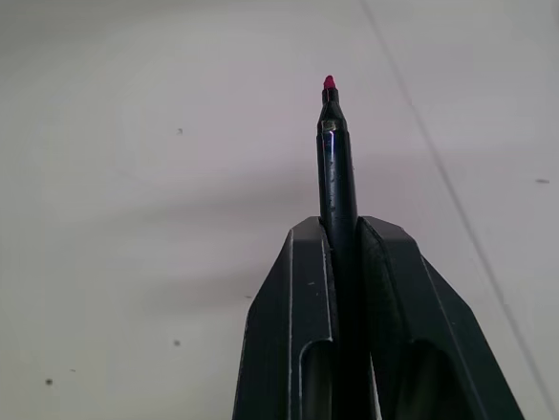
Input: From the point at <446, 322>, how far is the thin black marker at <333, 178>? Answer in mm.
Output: 44
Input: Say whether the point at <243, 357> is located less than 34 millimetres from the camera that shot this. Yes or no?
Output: No
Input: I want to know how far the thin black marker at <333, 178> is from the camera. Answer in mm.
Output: 93
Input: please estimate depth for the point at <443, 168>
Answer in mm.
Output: 227
